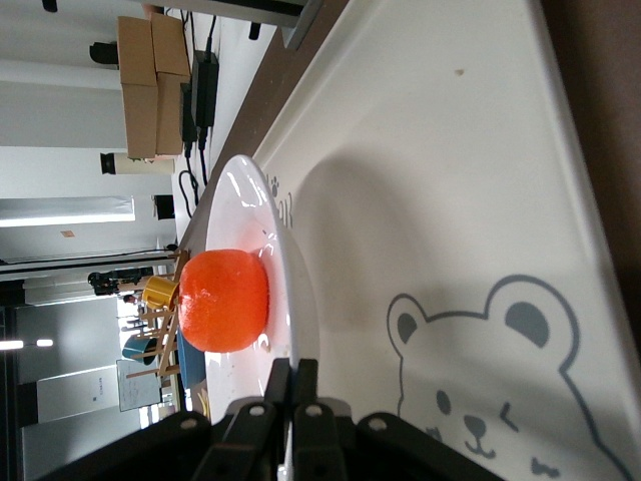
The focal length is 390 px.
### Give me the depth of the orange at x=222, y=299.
0.238 m

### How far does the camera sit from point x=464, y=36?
0.151 m

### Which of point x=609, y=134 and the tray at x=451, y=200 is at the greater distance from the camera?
The tray at x=451, y=200

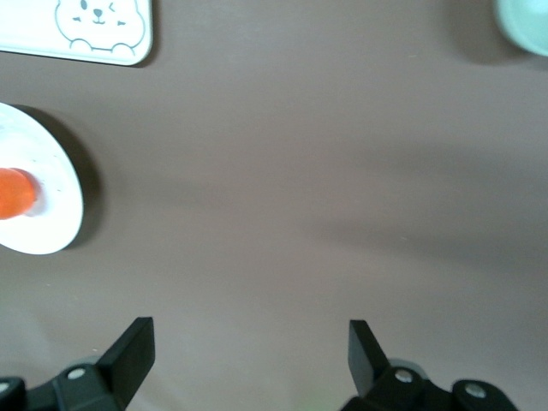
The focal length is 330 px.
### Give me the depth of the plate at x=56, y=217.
0.501 m

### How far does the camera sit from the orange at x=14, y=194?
0.451 m

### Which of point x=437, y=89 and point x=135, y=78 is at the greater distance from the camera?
Point x=135, y=78

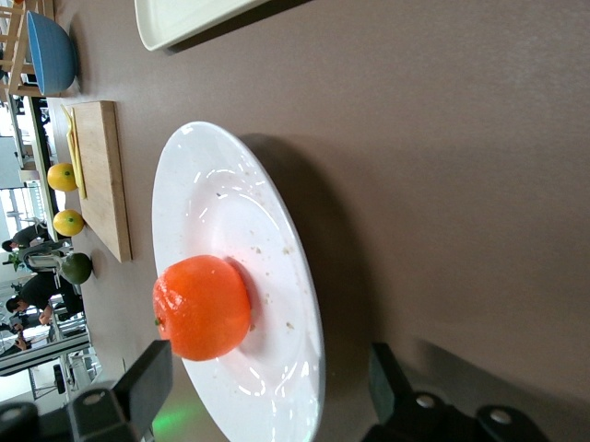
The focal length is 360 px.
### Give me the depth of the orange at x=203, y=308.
0.226 m

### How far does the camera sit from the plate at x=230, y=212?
0.253 m

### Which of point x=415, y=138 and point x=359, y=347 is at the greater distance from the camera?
Point x=359, y=347

